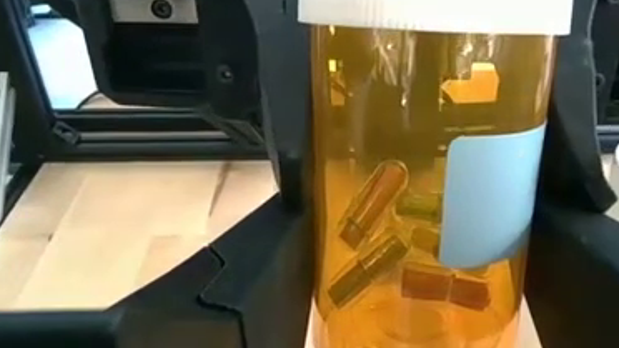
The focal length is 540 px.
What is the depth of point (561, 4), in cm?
8.4
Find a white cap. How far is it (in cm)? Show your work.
Location: (351, 2)
Edges: (298, 0), (571, 10)
Apparent size = √((571 − 298)² + (10 − 0)²) = 273 px
Real size ≈ 4.3 cm
Distance from the camera = focal length × real size ÷ apparent size = 540 × 4.3 ÷ 273 = 8.5 cm
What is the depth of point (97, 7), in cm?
15.9
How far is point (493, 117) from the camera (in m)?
0.082
